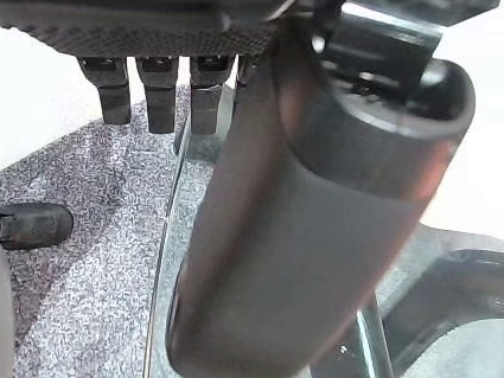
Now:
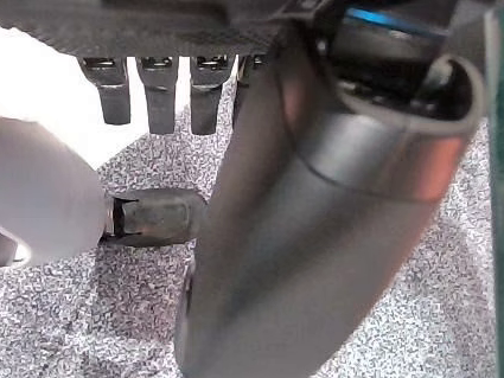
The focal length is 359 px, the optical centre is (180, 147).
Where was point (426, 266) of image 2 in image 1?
hidden
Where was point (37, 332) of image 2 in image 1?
out of view
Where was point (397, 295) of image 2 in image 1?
hidden
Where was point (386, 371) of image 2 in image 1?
hidden
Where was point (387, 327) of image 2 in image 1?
hidden
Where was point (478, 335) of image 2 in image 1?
hidden
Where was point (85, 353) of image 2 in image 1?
out of view
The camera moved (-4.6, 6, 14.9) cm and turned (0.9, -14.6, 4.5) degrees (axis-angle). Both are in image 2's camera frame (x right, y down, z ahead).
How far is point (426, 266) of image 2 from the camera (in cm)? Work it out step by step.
Match in image 1: hidden, so can't triangulate
Estimated depth: about 44.9 cm
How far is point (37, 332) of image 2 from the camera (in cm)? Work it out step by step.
Match in image 1: out of view, so can't triangulate
Estimated depth: about 43.3 cm
